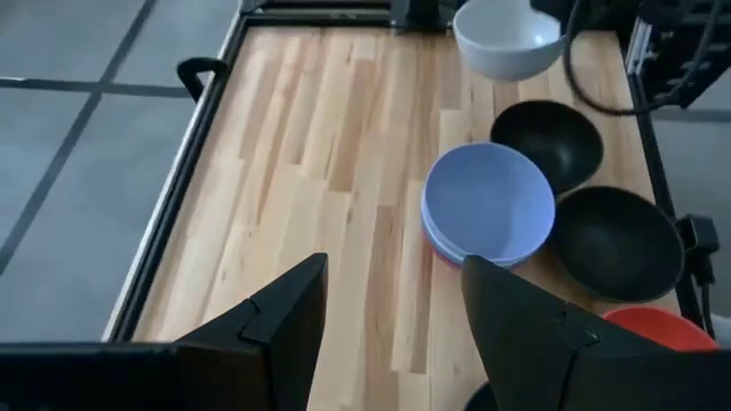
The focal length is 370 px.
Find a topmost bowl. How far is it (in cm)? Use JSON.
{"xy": [508, 35], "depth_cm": 47.3}
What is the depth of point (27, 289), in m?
1.54
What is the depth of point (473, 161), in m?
0.47
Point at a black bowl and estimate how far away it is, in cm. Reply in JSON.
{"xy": [539, 127], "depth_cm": 56.9}
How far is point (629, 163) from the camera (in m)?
0.58
